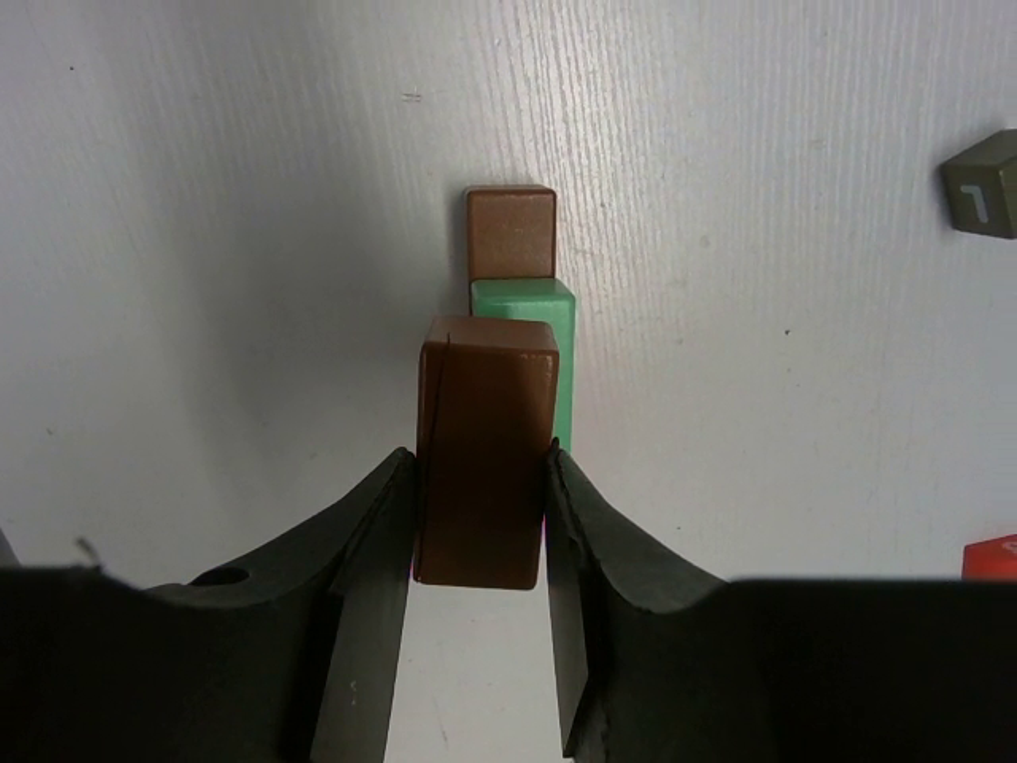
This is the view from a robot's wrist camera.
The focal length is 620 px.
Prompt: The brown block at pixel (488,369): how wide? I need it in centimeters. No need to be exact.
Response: The brown block at pixel (488,369): about 3 centimeters.

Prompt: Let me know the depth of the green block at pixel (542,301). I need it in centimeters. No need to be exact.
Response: That's 18 centimeters.

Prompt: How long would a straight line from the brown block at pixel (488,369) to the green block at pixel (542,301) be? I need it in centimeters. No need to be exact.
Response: Somewhere around 6 centimeters.

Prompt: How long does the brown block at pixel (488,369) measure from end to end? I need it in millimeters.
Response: It's 62 millimeters long.

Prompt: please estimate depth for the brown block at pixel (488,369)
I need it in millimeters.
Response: Depth: 129 millimeters.

